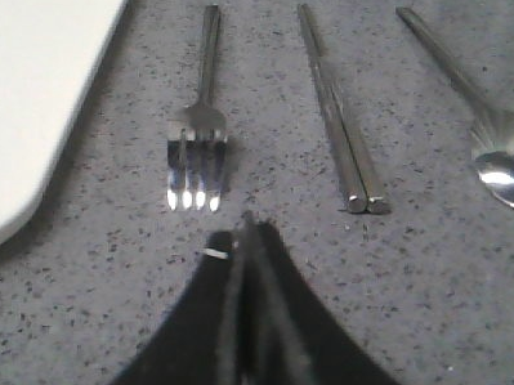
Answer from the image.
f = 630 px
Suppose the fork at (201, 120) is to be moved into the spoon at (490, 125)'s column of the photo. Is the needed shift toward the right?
Yes.

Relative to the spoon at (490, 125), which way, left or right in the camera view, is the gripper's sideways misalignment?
Left.

